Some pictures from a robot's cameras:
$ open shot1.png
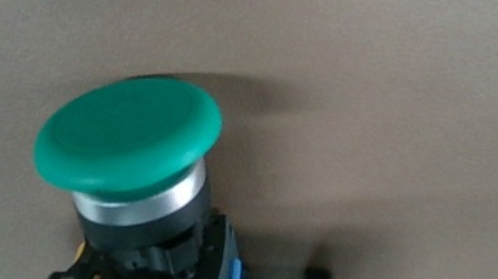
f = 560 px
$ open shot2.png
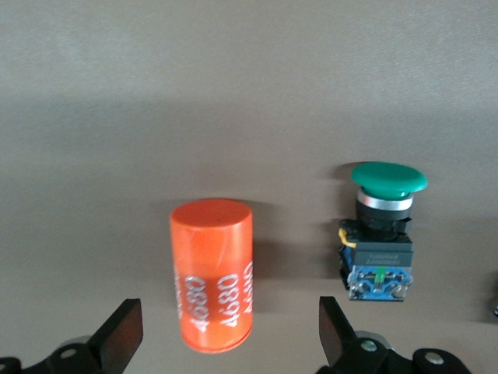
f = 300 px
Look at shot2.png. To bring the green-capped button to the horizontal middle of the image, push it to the left.
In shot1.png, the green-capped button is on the left.
